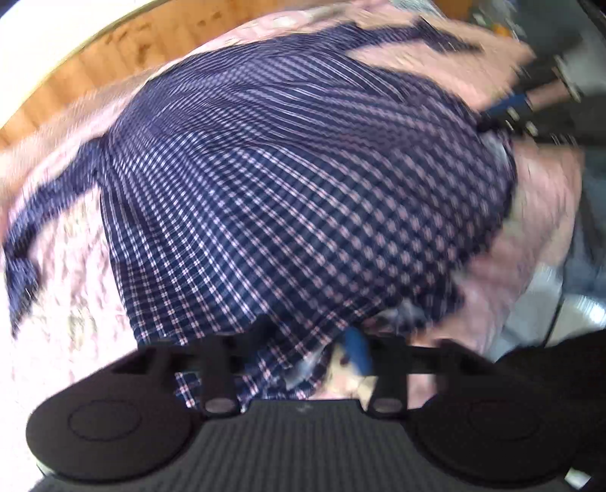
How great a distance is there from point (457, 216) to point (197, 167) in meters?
0.226

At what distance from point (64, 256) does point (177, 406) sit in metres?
0.316

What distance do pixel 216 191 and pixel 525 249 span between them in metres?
0.244

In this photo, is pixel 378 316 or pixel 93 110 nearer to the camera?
pixel 378 316

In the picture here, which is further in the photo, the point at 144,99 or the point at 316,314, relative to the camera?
the point at 144,99

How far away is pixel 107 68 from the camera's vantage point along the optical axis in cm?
41.5

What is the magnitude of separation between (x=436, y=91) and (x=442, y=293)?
9.89 inches

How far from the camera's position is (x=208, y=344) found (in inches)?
3.48

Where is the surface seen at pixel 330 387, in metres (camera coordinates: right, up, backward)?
(0.014, -0.070, -0.139)

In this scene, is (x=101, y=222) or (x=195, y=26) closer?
(x=101, y=222)

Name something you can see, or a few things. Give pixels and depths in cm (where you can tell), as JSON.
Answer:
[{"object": "pink bedspread", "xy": [67, 303], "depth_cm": 20.3}, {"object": "navy plaid shirt", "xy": [288, 190], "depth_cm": 20.4}, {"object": "floor", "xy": [568, 310]}]

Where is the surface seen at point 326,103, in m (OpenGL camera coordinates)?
(0.023, 0.167, -0.274)

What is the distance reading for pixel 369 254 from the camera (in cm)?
16.8

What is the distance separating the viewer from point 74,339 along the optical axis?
18.0 cm

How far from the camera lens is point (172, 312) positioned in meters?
0.174

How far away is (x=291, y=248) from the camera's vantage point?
0.591 ft

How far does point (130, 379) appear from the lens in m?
0.061

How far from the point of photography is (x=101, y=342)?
0.175 meters
